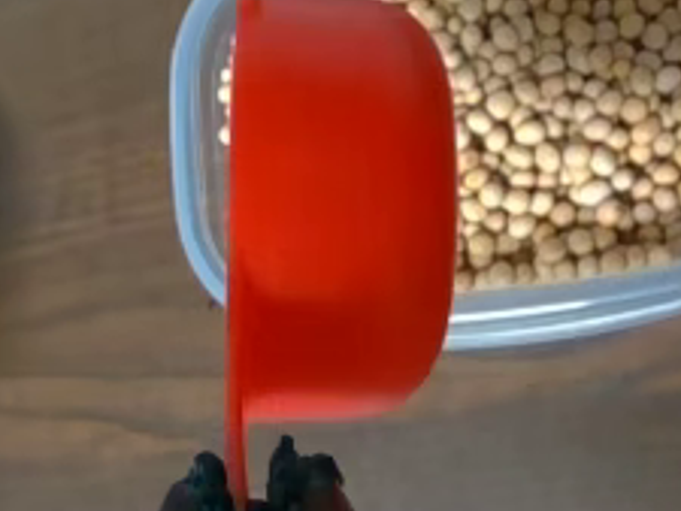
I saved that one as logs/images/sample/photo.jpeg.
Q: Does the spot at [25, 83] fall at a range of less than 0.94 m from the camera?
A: yes
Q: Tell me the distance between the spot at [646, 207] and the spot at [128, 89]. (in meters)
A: 0.199 m
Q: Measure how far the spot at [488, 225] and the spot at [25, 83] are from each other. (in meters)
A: 0.214 m
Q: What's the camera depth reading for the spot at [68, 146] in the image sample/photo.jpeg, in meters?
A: 0.372 m
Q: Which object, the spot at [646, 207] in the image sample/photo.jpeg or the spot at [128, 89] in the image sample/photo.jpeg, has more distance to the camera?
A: the spot at [128, 89] in the image sample/photo.jpeg
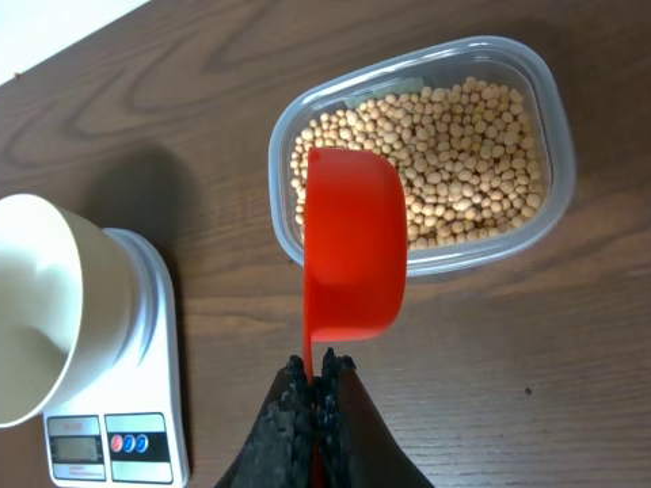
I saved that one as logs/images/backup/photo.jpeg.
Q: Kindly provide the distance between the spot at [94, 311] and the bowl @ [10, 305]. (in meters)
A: 0.149 m
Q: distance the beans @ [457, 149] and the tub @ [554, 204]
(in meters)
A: 0.062 m
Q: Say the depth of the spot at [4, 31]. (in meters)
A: 0.452 m
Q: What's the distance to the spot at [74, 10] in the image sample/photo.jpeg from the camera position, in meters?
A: 0.381 m
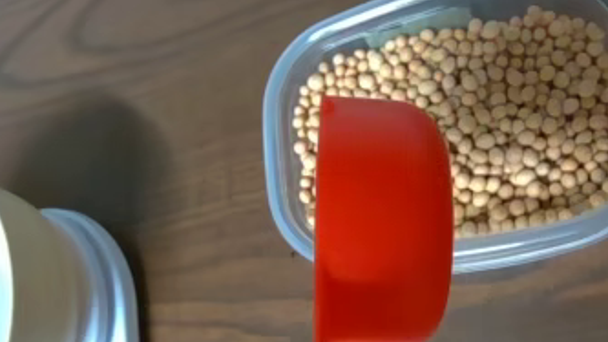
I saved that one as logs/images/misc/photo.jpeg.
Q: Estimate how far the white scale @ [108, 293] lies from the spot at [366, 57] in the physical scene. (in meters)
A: 0.209 m
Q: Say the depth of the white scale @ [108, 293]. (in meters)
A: 0.357 m
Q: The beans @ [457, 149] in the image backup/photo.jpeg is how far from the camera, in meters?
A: 0.251 m
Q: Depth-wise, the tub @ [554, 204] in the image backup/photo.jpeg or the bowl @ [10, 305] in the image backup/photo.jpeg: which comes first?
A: the tub
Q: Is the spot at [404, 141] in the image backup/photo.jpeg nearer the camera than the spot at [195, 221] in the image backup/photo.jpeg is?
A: yes
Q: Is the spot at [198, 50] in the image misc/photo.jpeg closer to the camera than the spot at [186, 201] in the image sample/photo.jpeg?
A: no
